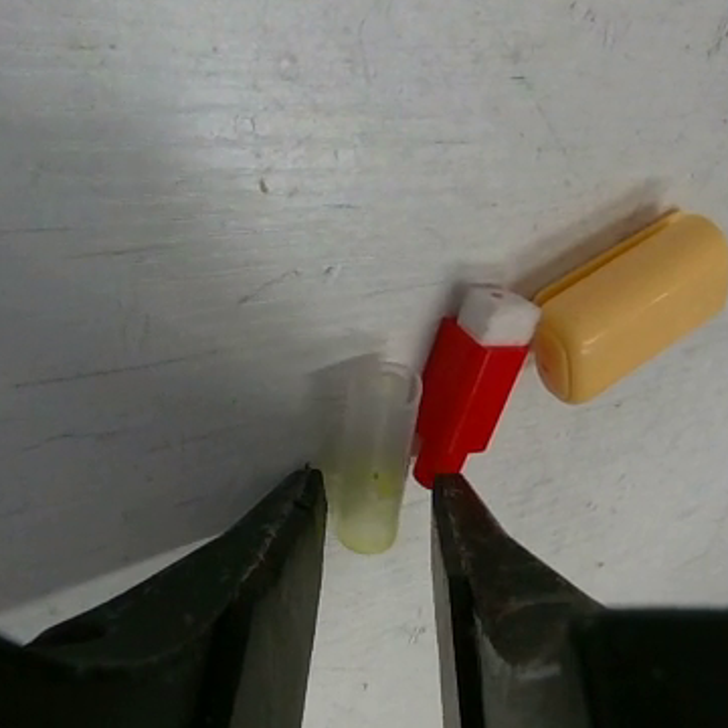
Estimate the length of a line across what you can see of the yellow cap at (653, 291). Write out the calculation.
Physical span ≈ 4.2 cm
Endpoints: (536, 363), (726, 247)
Span in pixels = sqrt((726 - 536)^2 + (363 - 247)^2) = 223 px
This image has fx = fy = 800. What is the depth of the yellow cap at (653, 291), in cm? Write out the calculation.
Depth = focal length * physical span / span in pixels = 800 * 4.2 / 223 = 15.1 cm
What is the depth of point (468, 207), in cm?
13.3
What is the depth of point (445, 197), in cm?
12.9
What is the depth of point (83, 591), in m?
0.14
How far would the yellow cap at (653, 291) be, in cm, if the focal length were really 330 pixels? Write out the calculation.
Depth = focal length * physical span / span in pixels = 330 * 4.2 / 223 = 6.2 cm
